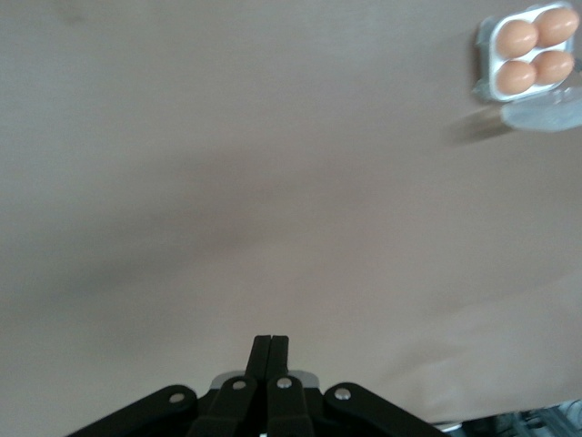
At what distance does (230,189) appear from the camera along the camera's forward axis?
0.491m

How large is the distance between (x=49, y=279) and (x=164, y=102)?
1.030 feet

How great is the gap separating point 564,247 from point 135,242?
0.683 meters

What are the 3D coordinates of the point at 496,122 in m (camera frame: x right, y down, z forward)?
(0.286, -0.141, 0.492)

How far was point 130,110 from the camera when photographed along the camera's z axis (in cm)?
44.0

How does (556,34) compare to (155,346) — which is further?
(155,346)

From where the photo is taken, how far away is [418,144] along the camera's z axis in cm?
49.3

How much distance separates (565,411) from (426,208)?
598mm

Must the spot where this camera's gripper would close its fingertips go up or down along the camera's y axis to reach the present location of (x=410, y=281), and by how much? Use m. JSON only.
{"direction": "down", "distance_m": 0.035}

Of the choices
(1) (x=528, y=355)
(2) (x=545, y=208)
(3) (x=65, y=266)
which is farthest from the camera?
(1) (x=528, y=355)

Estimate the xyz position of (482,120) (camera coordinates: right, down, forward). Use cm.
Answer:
(26.4, -14.2, 48.9)

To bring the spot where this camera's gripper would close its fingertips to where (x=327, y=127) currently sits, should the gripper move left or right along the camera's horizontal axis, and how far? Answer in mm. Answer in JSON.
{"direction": "right", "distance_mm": 56}

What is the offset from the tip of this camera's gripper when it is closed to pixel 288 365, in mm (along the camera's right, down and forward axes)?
(1, 189, 454)

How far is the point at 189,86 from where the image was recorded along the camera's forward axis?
17.17 inches

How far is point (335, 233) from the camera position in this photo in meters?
0.532

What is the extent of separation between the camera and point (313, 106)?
0.460 metres

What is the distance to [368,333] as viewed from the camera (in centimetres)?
60.9

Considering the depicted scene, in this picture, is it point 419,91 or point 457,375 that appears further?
point 457,375

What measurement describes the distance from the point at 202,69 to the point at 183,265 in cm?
27.4

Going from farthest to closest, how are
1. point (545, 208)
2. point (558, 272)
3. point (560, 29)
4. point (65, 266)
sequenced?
point (558, 272), point (545, 208), point (65, 266), point (560, 29)

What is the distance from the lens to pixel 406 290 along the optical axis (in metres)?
0.583

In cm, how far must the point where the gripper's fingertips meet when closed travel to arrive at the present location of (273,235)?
36.2

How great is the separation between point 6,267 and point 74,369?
200 millimetres

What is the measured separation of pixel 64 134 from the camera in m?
0.442

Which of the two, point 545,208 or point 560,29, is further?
point 545,208

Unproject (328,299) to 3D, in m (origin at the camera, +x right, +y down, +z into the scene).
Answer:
(0.057, 0.126, 0.575)

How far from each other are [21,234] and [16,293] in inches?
3.91
